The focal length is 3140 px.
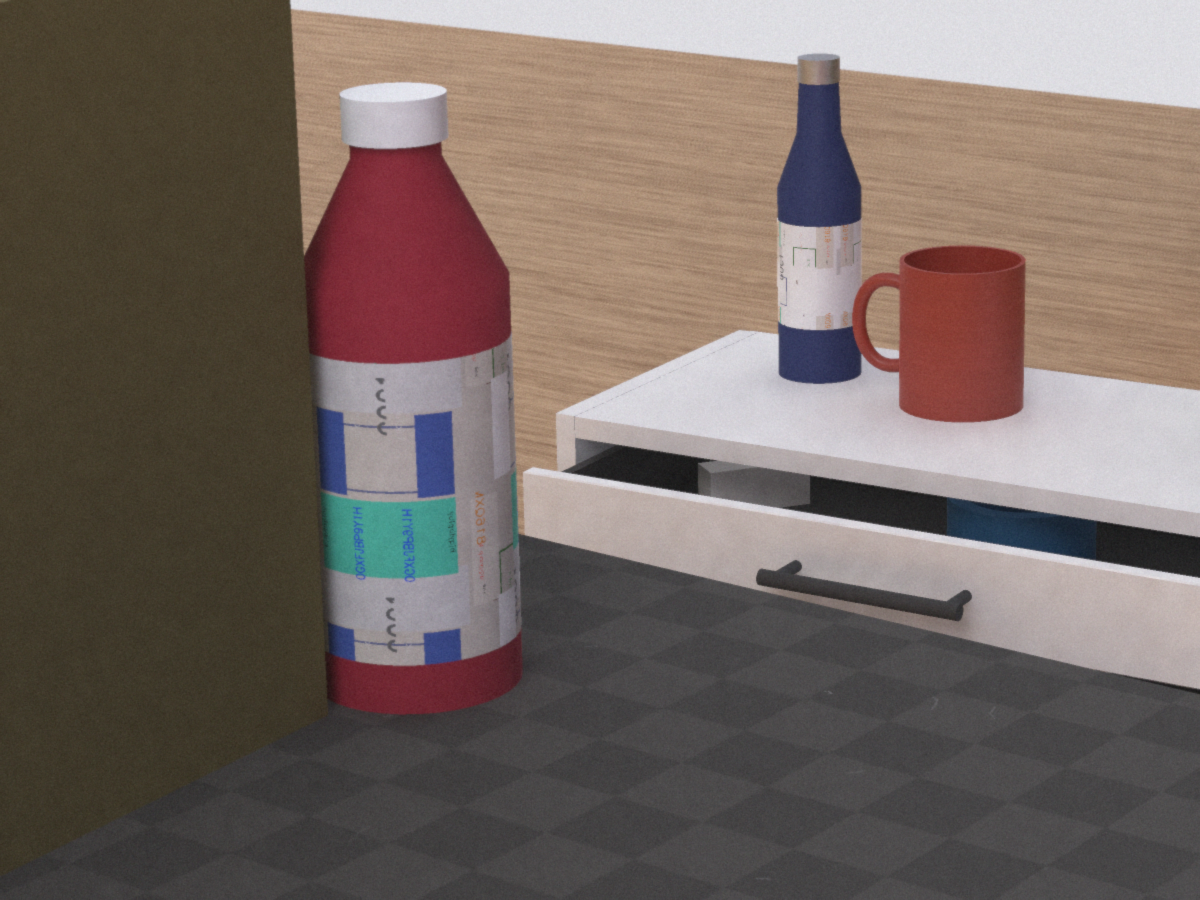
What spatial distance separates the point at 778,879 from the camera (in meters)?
0.788

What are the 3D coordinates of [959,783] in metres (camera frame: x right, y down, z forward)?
(0.097, 0.090, 0.844)

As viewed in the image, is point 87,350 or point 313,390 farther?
point 313,390

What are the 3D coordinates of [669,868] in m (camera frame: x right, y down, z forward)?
(0.018, 0.106, 0.796)

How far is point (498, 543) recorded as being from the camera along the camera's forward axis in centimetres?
90.1

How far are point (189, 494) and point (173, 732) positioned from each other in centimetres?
6.5

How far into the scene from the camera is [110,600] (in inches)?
32.28

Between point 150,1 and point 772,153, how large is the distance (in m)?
4.495

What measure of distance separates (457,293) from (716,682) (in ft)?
0.466

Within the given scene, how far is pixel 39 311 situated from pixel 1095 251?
3.851 m

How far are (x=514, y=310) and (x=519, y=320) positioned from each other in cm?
5.6

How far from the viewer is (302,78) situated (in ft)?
19.875

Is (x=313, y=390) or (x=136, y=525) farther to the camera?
(x=313, y=390)

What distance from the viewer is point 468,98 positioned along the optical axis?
5.812 meters

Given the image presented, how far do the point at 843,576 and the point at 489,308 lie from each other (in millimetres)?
1152

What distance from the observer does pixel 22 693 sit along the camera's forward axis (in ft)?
2.618

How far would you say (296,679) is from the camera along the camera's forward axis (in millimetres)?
888

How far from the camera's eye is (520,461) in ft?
11.834

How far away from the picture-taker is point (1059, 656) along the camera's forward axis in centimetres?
194.1

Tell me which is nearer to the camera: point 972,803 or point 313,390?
point 972,803

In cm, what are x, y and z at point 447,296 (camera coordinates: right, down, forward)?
(-4.2, -4.3, 87.0)
